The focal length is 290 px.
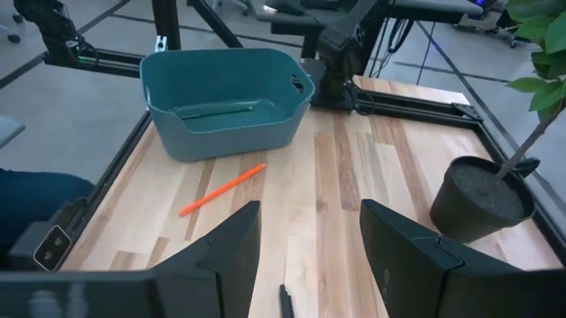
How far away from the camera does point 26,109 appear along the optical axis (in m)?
1.719

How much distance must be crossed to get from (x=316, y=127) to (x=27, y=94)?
2110 mm

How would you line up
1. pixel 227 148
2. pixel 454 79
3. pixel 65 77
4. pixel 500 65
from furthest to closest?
pixel 500 65, pixel 454 79, pixel 65 77, pixel 227 148

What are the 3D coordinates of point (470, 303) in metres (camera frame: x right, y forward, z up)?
(0.034, 0.052, -0.026)

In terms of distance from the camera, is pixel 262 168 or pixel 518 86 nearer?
pixel 518 86

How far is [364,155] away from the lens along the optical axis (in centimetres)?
57.8

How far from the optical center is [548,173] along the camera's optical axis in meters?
2.101

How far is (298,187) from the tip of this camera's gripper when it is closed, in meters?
0.385

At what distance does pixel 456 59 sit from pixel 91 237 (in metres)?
3.903

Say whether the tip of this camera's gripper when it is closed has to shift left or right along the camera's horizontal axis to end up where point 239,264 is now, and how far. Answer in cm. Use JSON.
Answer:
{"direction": "left", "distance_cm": 2.2}

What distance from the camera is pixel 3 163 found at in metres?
1.440

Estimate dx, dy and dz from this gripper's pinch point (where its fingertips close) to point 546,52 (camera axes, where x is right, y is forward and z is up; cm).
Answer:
(21.3, 13.4, 11.0)

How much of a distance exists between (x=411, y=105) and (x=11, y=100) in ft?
7.462

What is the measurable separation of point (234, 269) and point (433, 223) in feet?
1.632

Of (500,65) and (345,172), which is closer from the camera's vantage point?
(345,172)

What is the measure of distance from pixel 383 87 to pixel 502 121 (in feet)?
8.023

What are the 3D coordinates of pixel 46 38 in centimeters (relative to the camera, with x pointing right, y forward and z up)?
(-49.4, 59.1, 25.4)

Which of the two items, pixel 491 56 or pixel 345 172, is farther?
pixel 491 56

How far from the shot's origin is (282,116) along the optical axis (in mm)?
598

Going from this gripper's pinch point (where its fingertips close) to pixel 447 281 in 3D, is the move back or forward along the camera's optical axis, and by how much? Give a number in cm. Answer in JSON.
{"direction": "back", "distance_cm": 5.1}

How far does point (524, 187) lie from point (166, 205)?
54.3cm

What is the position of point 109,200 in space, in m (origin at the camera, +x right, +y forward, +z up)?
(-0.258, 0.421, -0.059)

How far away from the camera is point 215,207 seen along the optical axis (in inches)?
17.32

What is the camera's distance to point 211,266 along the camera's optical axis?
60 millimetres

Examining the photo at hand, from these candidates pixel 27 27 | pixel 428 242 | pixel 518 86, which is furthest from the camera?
pixel 27 27

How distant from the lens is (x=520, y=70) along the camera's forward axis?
335.6 centimetres

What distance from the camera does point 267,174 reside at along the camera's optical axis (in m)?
0.504
